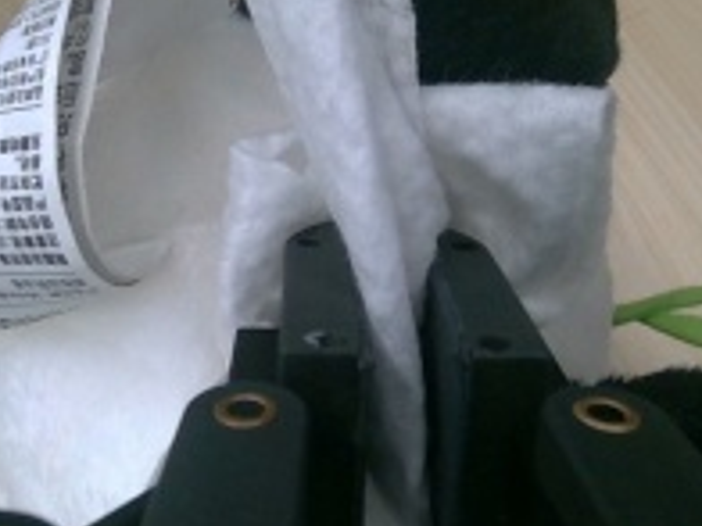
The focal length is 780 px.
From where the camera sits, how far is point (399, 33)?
0.097 m

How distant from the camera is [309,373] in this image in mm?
76

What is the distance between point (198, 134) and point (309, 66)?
0.198ft

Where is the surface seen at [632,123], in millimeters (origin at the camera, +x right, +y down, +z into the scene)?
(125, -63, 354)

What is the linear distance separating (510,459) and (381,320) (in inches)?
0.83

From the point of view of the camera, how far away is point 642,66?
14.50 inches

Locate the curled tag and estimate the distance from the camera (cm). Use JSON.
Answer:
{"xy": [26, 141], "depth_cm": 10.5}

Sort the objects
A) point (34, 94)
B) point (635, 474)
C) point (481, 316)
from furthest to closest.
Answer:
point (34, 94) > point (481, 316) > point (635, 474)

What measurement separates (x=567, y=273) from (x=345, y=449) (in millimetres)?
60

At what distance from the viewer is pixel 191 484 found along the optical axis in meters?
0.060

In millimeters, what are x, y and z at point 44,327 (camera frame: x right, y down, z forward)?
(-59, 12, 148)

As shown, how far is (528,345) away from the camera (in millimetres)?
78

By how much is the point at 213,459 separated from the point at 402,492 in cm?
3.3

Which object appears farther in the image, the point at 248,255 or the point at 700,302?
the point at 700,302

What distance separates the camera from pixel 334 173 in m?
0.090

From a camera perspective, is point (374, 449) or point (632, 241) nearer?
point (374, 449)

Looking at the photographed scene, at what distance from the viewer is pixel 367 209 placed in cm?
8.9

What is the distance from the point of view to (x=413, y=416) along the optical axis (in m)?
0.090
